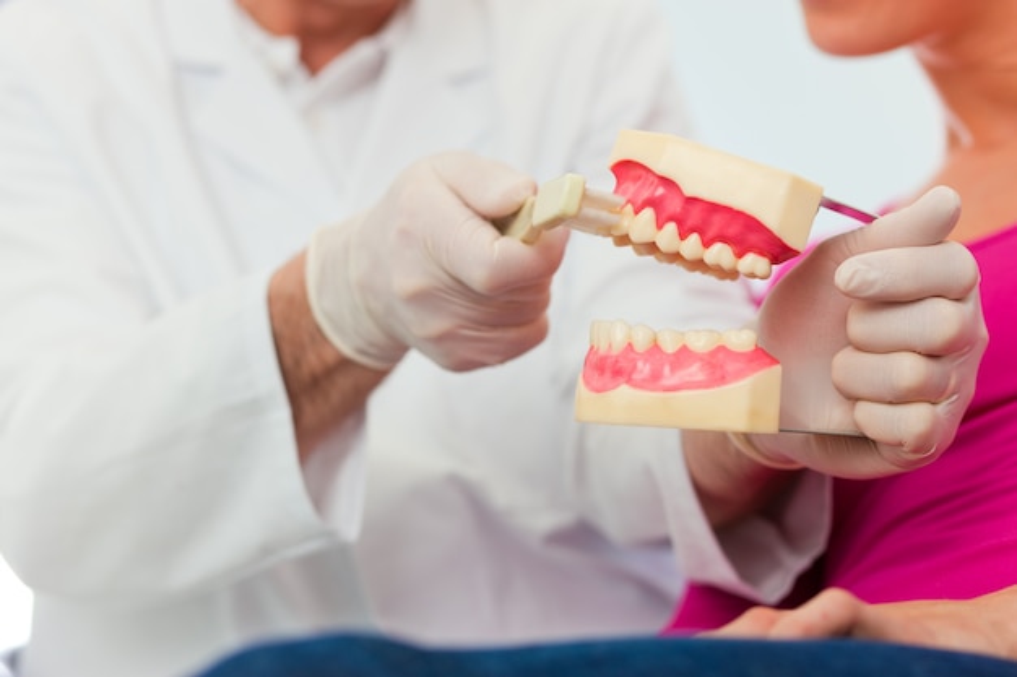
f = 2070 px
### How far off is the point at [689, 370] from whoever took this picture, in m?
About 0.769 m

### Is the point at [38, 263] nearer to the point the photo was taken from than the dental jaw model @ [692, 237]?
No

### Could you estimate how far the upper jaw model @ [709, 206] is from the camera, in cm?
About 77.3 cm

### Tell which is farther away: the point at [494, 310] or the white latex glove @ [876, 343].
The point at [494, 310]

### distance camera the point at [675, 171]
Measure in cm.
About 77.5 cm

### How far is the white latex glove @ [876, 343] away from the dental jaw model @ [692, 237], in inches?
About 3.1 in

